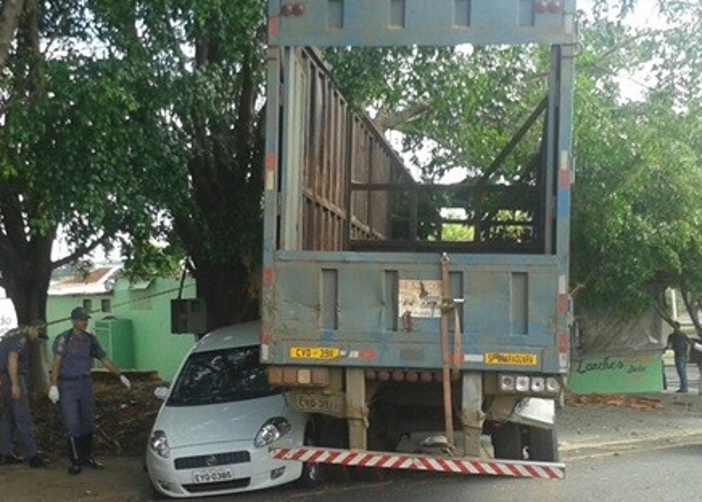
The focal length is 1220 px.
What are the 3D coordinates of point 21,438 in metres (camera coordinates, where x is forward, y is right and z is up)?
(12.41, -3.36, -1.91)

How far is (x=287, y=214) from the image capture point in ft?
31.9

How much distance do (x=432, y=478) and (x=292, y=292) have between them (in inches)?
126

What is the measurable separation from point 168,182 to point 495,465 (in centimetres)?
553

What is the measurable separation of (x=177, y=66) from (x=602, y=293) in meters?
10.1

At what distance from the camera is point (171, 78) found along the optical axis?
12866 millimetres

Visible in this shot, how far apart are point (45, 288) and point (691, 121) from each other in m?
10.4

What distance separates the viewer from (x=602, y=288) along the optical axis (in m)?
20.1

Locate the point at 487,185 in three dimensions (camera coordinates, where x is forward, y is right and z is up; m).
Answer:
(14.80, 1.64, 0.79)

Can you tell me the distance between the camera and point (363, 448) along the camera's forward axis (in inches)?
389

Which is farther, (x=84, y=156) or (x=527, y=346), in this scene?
(x=84, y=156)

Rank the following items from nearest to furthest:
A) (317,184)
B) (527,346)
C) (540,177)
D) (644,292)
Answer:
(527,346), (317,184), (540,177), (644,292)

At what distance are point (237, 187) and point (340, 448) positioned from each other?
5.76m

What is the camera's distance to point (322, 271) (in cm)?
952

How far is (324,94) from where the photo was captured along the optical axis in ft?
38.1

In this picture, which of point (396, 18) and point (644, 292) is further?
point (644, 292)

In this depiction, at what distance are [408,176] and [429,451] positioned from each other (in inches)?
179

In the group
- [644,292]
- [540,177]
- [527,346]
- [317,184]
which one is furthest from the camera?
[644,292]

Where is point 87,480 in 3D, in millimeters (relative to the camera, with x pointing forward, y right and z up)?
(11792, -2548, -2221)

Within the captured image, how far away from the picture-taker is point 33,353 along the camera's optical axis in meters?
18.1

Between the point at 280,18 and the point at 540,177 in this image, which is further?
the point at 540,177

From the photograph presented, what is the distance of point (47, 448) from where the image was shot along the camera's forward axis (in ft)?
45.5

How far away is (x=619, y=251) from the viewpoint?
19096 millimetres
